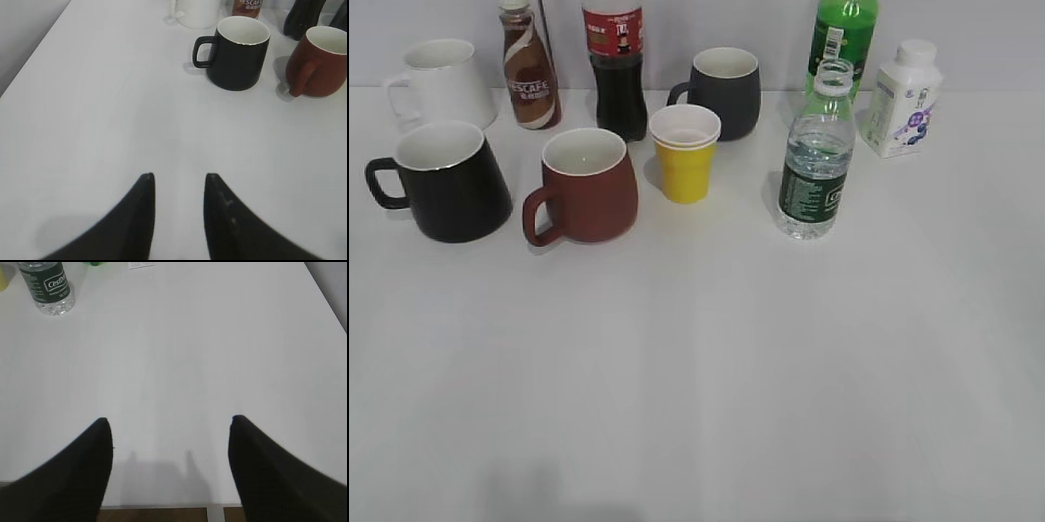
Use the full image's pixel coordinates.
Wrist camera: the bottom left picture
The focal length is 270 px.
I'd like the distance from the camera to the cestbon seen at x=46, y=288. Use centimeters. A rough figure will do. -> Approx. 38 centimeters.
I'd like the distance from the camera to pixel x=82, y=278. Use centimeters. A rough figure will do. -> Approx. 48 centimeters.
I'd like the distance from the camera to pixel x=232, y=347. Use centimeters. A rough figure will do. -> Approx. 39 centimeters.
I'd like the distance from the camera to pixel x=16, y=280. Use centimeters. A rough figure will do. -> Approx. 47 centimeters.
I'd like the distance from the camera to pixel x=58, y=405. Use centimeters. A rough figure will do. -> Approx. 33 centimeters.
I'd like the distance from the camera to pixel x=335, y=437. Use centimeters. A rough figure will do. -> Approx. 31 centimeters.
